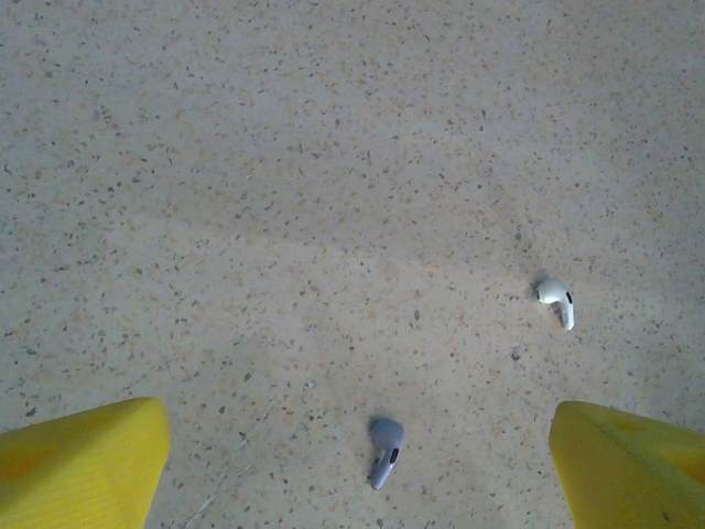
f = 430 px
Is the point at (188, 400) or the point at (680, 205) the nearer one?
point at (188, 400)
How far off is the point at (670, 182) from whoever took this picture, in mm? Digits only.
308
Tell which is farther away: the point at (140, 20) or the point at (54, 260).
point at (140, 20)
